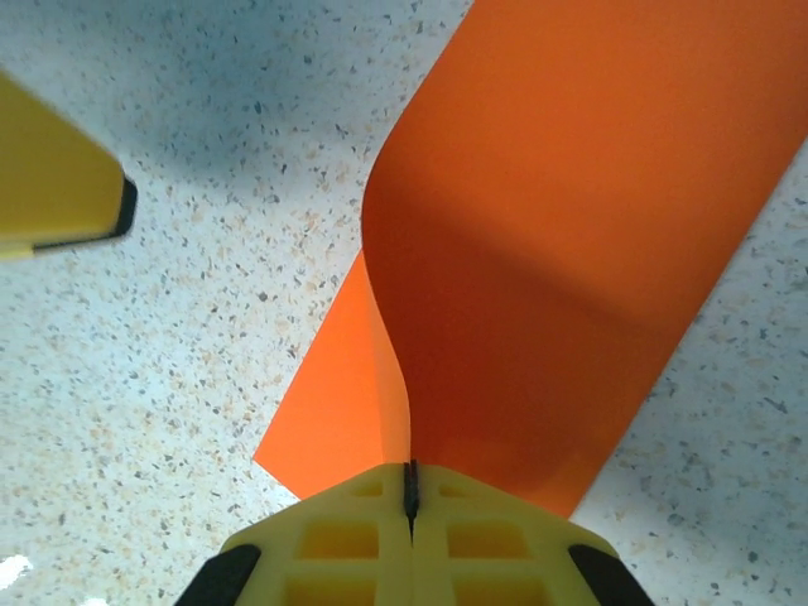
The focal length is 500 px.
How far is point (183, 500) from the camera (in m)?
0.187
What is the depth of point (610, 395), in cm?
13.4
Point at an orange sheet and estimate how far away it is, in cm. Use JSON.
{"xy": [582, 163], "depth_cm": 14.2}
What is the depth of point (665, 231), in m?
0.133
